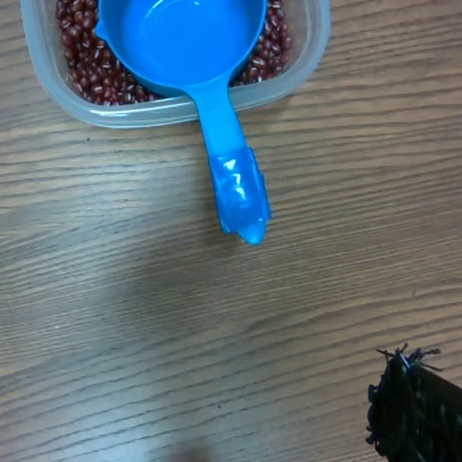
distance gripper fingertips→the blue scoop?
0.218 m.
distance gripper fingertips→the bowl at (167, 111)?
0.159 m.
